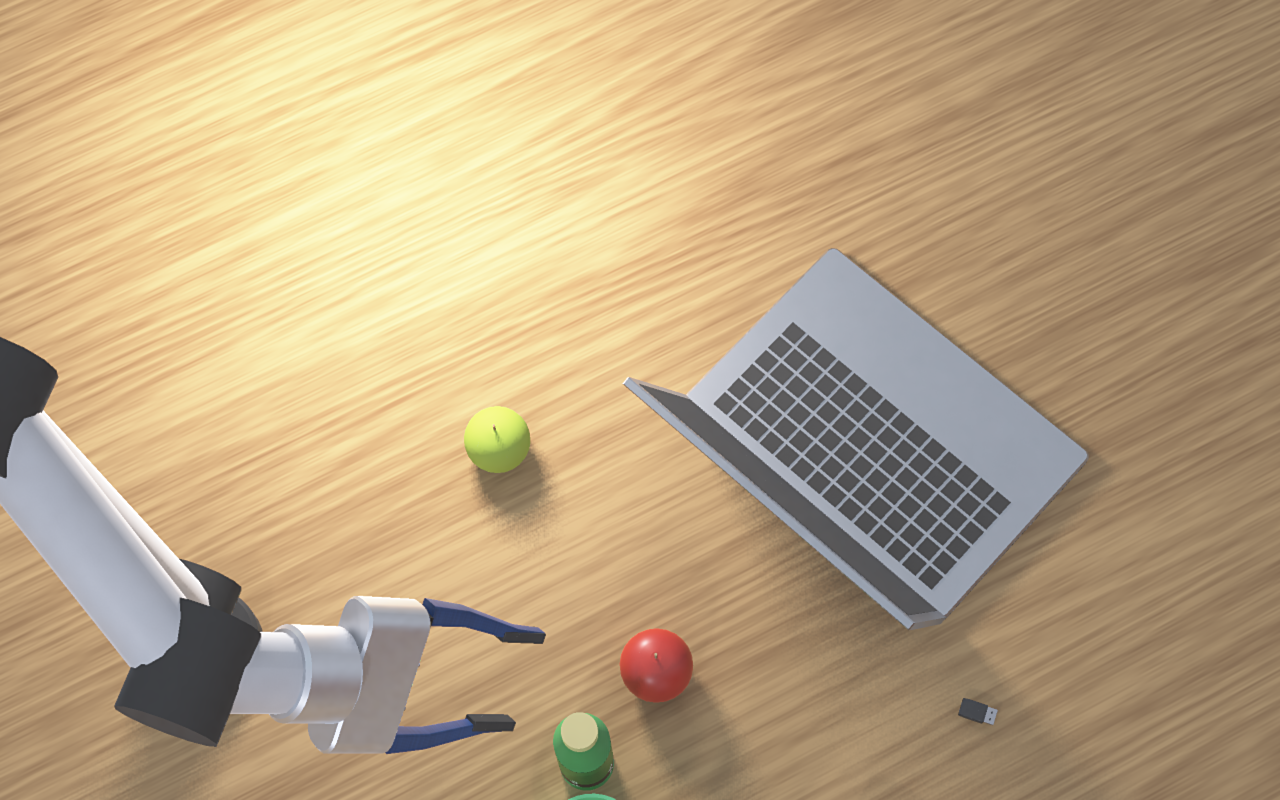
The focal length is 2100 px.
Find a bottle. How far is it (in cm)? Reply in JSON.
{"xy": [583, 751], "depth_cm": 171.5}
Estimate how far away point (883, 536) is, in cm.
189.2
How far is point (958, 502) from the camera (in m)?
1.902
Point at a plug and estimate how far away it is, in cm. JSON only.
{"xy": [977, 711], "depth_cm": 183.8}
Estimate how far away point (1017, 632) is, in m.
1.871
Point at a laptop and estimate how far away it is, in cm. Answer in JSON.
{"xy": [875, 440], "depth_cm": 192.6}
